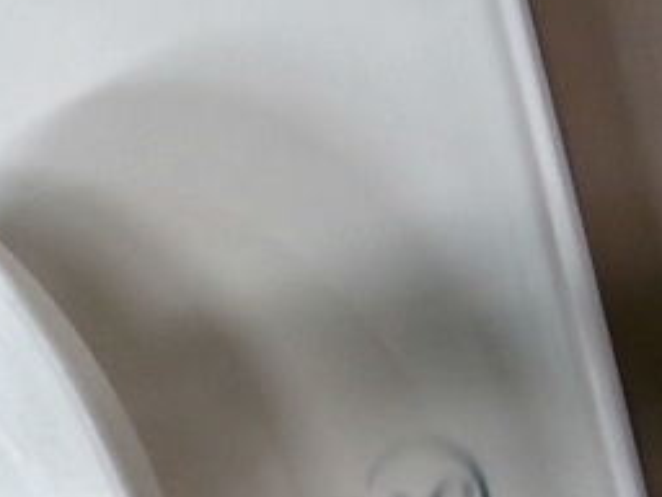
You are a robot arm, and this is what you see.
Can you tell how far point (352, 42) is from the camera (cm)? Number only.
18.4
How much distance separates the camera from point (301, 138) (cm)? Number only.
18.9
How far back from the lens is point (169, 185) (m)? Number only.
0.206
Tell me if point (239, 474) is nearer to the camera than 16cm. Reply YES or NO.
NO
